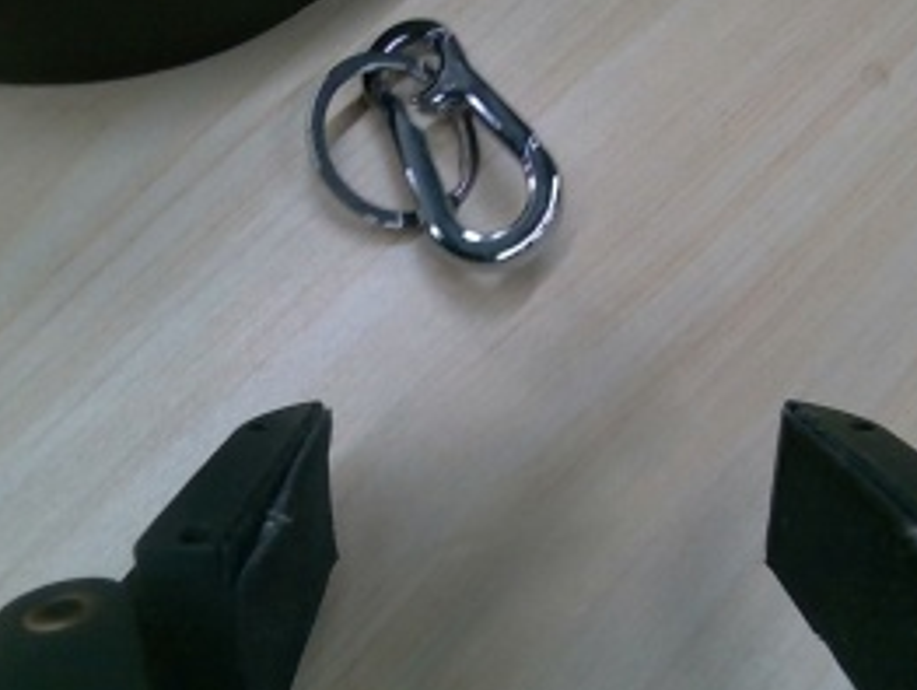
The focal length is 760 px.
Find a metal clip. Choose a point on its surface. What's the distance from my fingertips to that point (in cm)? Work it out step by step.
Where the fingertips would meet: at (544, 457), depth ≈ 11.4 cm
Metal clip: at (414, 50), depth ≈ 12.9 cm
Forward = object depth - fingertip depth = 12.9 - 11.4 = 1.5 cm
Right of the fingertips ≈ -2.1 cm
Down from the fingertips ≈ -6.8 cm
Straight-line distance = sqrt(forward^2 + right^2 + down^2) = sqrt(1.5^2 + (-2.1)^2 + (-6.8)^2) = 7.3 cm
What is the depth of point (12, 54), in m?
0.118
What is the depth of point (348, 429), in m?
0.126
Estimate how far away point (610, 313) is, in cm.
13.6
